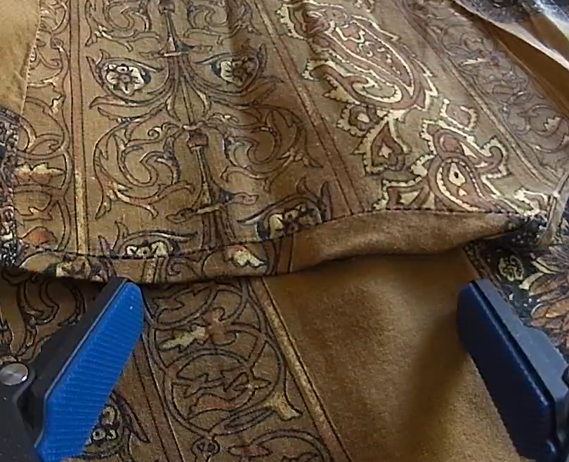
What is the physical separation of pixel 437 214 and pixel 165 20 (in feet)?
0.408

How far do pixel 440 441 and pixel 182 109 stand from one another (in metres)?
0.123

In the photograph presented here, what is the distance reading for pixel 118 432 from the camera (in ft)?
0.309

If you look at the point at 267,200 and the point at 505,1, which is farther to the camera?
the point at 505,1

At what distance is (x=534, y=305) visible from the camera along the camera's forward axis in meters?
0.109

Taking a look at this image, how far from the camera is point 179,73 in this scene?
0.142m

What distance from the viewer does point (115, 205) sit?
117mm

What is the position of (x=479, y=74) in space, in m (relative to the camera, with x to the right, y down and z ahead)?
(0.077, -0.060, 0.150)

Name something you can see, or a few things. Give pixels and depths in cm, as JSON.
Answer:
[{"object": "garment", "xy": [310, 95], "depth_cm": 13.5}]

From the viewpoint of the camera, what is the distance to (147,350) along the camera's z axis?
0.106m

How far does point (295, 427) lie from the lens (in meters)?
0.096

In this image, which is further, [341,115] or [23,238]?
[341,115]

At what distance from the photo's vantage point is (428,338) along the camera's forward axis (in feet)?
0.345

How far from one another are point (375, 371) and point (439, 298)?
0.027 m

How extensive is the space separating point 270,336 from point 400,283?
37 millimetres

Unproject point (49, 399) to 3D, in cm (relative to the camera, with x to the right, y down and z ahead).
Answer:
(-4.1, 3.1, 6.4)

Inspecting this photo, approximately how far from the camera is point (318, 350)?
0.347 ft

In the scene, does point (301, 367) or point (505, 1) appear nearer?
point (301, 367)
